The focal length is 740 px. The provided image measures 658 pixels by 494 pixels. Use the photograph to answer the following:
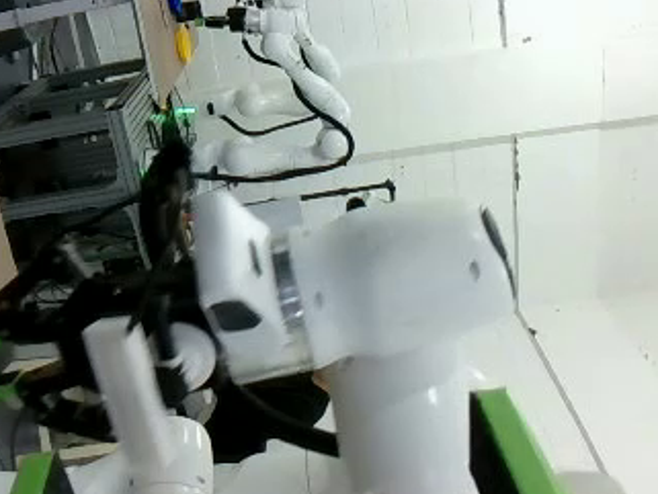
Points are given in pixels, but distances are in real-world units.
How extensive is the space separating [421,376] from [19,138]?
7.593ft

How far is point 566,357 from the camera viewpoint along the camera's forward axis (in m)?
4.61

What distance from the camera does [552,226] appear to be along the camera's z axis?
4.95 metres

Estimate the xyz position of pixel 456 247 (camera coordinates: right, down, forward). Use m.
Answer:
(0.071, 0.000, 0.413)

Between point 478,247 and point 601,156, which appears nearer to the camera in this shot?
point 478,247

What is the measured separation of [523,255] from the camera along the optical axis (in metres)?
5.06

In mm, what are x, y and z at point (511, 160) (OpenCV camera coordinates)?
(1199, -553, 4752)

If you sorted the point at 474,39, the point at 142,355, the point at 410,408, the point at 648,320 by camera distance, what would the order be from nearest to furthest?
the point at 142,355 → the point at 410,408 → the point at 474,39 → the point at 648,320

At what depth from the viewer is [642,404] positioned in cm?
401.1

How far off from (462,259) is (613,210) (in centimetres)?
487.5

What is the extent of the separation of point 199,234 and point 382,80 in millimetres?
4297

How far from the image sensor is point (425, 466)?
48.1 centimetres

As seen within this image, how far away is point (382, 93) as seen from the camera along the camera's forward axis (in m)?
4.57

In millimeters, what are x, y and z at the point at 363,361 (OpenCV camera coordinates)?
(22, 71, 456)

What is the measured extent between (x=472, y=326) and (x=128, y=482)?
679 millimetres

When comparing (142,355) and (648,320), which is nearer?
(142,355)

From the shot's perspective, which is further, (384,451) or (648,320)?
(648,320)

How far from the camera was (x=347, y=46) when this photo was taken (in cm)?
444.2

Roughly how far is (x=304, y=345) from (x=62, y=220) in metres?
2.56

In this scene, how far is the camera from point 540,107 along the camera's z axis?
458.7 centimetres

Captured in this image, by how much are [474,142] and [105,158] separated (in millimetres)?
2700

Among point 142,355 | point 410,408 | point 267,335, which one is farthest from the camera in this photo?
point 410,408

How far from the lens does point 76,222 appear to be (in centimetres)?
274.5
